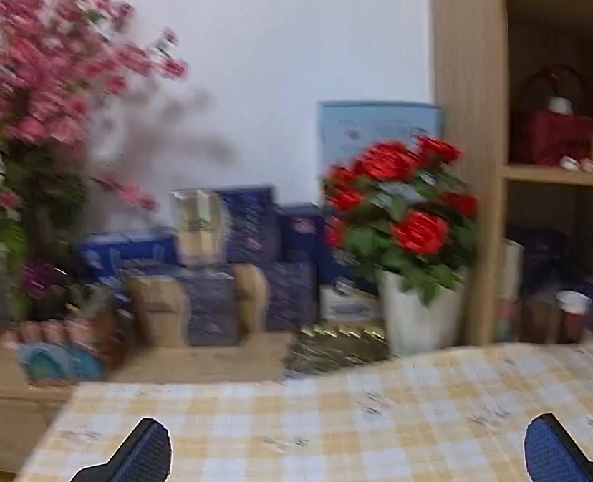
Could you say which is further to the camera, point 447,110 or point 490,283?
point 447,110

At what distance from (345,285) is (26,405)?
2.525 feet

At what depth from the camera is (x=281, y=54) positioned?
99.4 centimetres

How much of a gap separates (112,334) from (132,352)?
0.088m

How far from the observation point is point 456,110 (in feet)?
2.768

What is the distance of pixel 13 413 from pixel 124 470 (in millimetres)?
952

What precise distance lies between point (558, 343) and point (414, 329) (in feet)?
1.176

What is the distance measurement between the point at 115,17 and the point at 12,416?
0.964 meters

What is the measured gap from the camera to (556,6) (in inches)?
28.50

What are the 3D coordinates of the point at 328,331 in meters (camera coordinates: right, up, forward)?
(0.070, -0.203, 0.970)

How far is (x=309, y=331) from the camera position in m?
0.971

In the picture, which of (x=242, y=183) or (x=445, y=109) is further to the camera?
(x=242, y=183)

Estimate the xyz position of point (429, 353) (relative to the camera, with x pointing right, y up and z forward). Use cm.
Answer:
(24.9, -21.0, 78.3)

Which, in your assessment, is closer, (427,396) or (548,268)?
(427,396)

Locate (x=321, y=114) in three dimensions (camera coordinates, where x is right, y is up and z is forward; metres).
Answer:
(0.051, 0.278, 0.943)

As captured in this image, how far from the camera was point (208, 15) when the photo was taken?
38.28 inches

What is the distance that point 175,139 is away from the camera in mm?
1043

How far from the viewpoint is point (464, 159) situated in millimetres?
822

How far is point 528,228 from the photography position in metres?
1.028

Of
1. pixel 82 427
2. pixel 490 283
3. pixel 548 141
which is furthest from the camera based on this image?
pixel 548 141

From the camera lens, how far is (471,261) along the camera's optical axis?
2.526 ft

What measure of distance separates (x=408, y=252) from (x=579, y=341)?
48.0 centimetres

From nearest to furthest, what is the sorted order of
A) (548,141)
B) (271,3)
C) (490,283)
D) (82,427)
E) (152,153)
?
1. (82,427)
2. (490,283)
3. (548,141)
4. (271,3)
5. (152,153)
